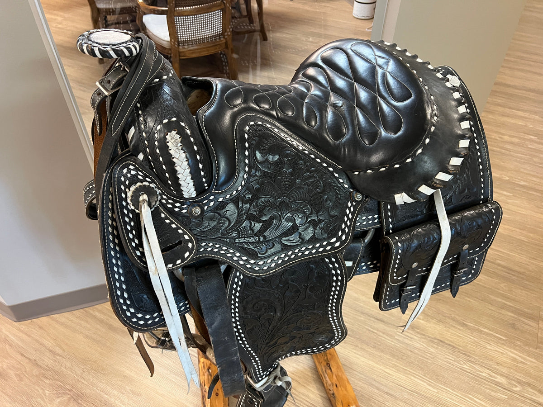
- Is the chair cushion more than 370 cm from where the picture was taken?
= No.
- which is deeper the point at (39, 107) or the point at (251, 16)
= point at (251, 16)
- Which object, the point at (269, 8) or the point at (150, 314), has more distance to the camera?
= point at (269, 8)
- How far do you reckon the chair cushion at (157, 29) is from the point at (150, 314)? I need it in cm. Round it.
= 153
